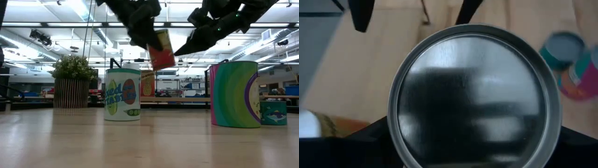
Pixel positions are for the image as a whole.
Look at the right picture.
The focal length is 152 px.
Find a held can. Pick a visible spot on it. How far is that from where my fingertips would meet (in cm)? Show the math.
Where the fingertips would meet: pixel (463, 111), depth ≈ 11.0 cm
Held can: pixel (475, 95), depth ≈ 6.6 cm
Forward = object depth - fingertip depth = 6.6 - 11.0 = -4.4 cm
Right of the fingertips ≈ 0.1 cm
Down from the fingertips ≈ -1.5 cm
Distance = √(forward² + right² + down²) = √((-4.4)² + 0.1² + (-1.5)²) = 4.6 cm
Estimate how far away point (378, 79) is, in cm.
26.8
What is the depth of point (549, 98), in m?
0.06
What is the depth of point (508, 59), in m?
0.07
